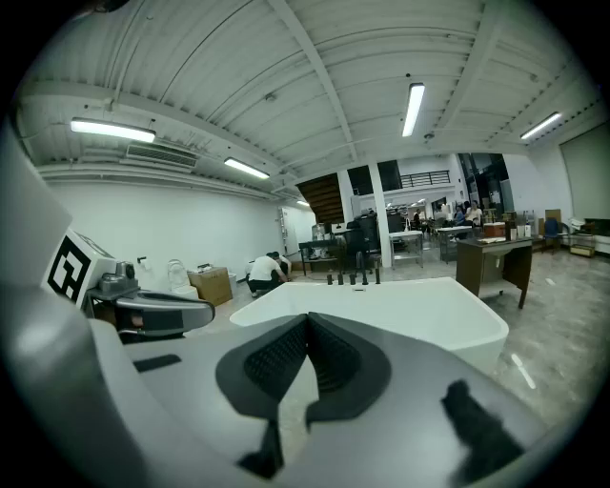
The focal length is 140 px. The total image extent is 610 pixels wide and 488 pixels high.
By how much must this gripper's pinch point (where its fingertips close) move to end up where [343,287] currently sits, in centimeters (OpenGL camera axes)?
(29.9, -31.0, -103.5)

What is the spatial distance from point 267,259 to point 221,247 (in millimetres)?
1638

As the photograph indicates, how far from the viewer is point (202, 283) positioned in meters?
2.161

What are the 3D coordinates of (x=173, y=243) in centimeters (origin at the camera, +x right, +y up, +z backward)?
(-284.1, -0.2, -240.3)

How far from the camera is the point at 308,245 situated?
368.1 cm

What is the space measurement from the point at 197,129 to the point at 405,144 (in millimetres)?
4238

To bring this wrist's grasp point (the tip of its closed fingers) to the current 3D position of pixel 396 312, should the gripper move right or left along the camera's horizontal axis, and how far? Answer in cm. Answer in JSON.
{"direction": "right", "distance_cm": 60.4}

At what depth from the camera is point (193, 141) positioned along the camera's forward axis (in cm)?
178.6

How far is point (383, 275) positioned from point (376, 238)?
125.8cm

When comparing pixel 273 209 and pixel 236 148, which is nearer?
pixel 236 148

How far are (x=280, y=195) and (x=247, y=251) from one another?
224.6 centimetres

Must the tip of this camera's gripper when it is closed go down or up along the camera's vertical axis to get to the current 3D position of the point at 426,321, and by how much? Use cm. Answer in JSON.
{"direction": "down", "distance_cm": 44.0}

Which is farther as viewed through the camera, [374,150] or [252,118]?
[374,150]

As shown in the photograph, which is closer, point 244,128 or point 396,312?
point 396,312

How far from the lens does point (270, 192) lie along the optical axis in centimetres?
484.5

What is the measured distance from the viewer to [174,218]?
2.437 metres

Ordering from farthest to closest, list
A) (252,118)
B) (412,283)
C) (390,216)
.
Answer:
1. (390,216)
2. (252,118)
3. (412,283)

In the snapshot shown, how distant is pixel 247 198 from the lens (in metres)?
4.348

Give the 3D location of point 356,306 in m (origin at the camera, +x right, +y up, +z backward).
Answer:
(0.377, -0.487, -1.031)

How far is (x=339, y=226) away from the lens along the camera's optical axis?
4697 millimetres

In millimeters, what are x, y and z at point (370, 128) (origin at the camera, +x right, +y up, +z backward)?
(1211, 2250, -2239)

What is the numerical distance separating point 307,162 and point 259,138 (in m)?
1.536

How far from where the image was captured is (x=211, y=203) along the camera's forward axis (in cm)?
324.3

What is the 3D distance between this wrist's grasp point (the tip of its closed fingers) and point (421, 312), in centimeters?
101.7

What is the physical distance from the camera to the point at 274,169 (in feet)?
11.856

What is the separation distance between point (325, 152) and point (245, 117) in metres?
2.028

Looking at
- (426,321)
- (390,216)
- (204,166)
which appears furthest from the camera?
(390,216)
